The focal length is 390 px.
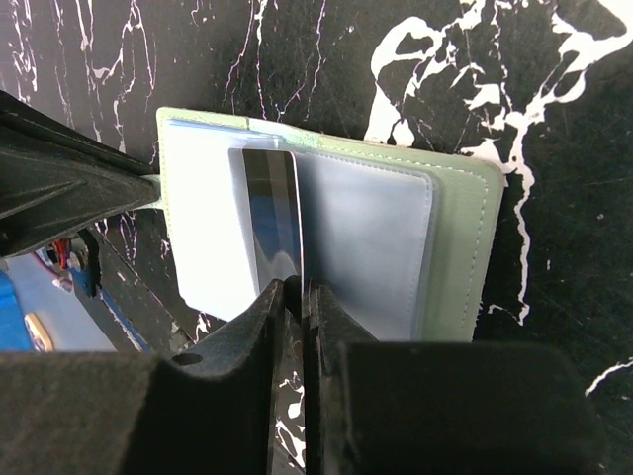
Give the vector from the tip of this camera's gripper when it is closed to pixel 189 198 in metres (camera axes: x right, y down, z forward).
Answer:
(-0.050, -0.036, 0.028)

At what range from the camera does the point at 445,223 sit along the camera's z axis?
113 mm

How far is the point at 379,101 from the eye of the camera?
0.118 metres

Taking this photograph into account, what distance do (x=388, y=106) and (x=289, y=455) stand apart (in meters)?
0.197

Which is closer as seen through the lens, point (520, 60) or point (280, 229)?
point (520, 60)

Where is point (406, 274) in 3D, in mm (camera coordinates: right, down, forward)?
(29, 11, 125)

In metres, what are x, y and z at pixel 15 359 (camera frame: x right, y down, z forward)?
(-0.026, 0.010, 0.033)

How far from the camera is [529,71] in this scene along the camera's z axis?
3.58 inches

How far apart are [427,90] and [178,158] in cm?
11.3

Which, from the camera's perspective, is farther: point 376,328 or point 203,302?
point 203,302

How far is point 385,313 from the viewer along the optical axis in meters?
0.135

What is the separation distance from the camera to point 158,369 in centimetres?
3.6

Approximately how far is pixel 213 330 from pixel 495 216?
0.588ft

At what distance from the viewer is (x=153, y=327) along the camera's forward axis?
300 millimetres

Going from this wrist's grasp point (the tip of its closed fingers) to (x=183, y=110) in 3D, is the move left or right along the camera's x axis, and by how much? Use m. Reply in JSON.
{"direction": "left", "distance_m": 0.051}

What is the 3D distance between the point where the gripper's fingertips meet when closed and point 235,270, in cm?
3.9

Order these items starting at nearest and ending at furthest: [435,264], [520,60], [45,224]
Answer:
[520,60] < [435,264] < [45,224]

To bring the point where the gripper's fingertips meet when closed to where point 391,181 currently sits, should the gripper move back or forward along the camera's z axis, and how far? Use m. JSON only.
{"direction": "back", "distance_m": 0.031}

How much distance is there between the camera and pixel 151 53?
18.8cm

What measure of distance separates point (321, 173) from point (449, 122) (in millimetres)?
44

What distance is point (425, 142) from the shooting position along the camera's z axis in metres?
0.113

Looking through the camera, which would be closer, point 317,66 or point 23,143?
point 317,66

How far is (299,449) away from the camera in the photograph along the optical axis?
210mm

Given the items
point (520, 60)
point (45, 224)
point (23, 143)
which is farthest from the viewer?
point (45, 224)

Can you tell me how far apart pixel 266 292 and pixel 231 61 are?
0.094 meters

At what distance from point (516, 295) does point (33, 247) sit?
8.51 inches

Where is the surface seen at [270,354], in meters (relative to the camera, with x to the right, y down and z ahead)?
(-0.012, 0.030, 0.103)
